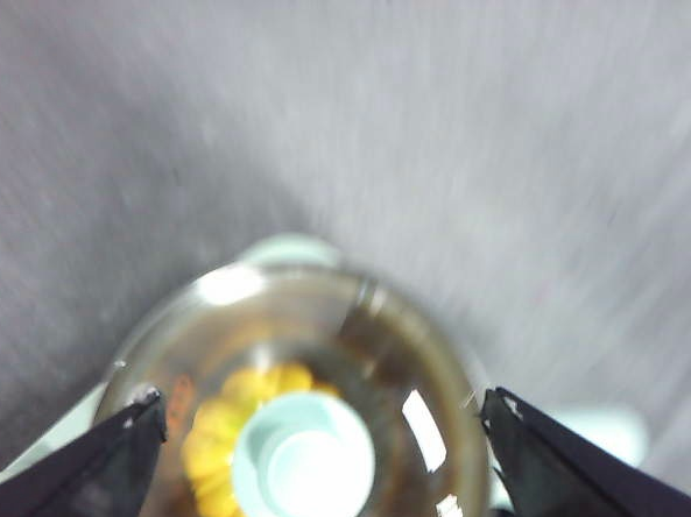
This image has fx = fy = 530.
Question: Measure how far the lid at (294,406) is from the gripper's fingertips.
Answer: 67 mm

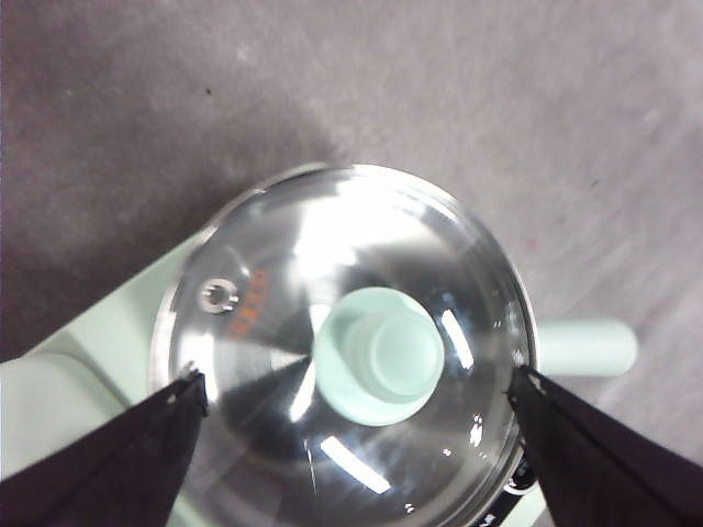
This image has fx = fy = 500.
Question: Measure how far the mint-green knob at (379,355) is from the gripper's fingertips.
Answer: 33 mm

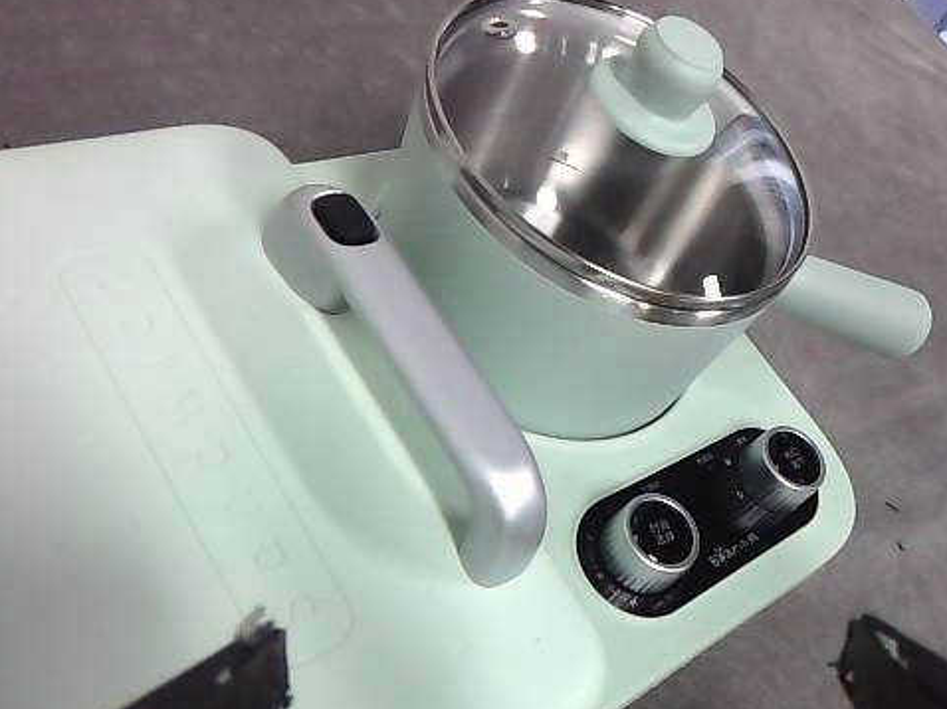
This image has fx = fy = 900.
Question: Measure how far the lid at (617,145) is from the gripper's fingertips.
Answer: 233 mm

